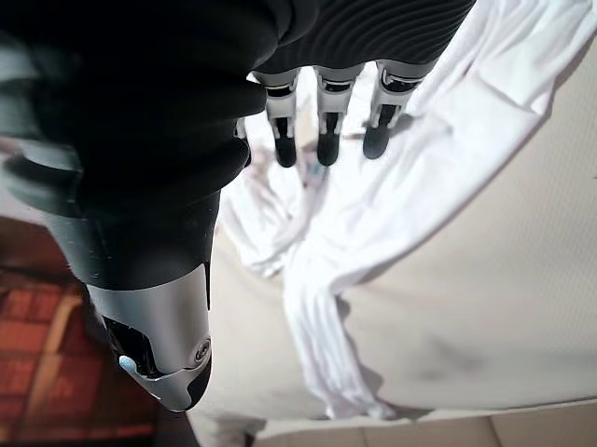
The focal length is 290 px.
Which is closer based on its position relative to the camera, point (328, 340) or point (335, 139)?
point (335, 139)

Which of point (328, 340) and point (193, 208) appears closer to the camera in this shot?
point (193, 208)

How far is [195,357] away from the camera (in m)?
0.09

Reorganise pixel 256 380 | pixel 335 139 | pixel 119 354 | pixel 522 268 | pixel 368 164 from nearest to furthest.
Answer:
pixel 119 354 → pixel 335 139 → pixel 522 268 → pixel 368 164 → pixel 256 380

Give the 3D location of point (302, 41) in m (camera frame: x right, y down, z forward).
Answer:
(0.004, -0.054, 0.083)

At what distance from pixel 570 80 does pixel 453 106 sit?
0.286 feet

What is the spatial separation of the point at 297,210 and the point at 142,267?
36.2cm

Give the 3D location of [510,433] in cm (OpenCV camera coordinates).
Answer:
(28.3, 24.9, 37.3)

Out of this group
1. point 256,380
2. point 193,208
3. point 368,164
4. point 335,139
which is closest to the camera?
point 193,208

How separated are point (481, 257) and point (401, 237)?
7.4 cm

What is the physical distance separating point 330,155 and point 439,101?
208mm

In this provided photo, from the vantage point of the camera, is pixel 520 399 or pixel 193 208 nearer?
pixel 193 208

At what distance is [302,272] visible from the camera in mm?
418

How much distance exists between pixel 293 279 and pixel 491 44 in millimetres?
341

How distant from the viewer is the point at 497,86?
0.27 meters

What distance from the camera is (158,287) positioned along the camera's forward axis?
68 mm

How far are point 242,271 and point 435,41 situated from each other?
0.51 m

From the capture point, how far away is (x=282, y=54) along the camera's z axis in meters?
0.09

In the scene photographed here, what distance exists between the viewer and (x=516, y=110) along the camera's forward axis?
0.839ft

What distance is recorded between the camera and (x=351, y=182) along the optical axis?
0.38 metres

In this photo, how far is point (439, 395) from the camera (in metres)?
0.36

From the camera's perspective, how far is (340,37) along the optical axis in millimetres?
81

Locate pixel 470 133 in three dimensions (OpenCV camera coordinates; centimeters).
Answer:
(17.3, -9.7, 28.1)
